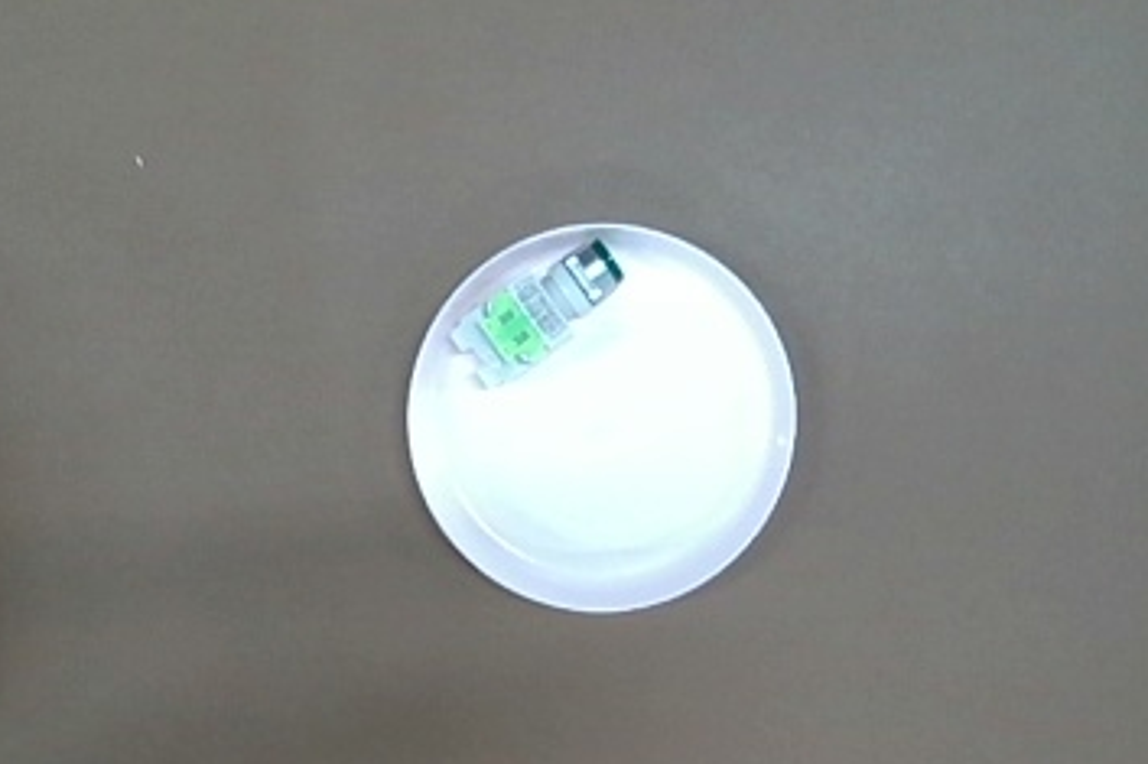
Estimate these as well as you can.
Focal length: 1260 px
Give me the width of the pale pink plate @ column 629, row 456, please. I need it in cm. 18.6
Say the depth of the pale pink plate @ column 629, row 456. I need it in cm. 61.6
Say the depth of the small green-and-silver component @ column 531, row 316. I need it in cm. 58.1
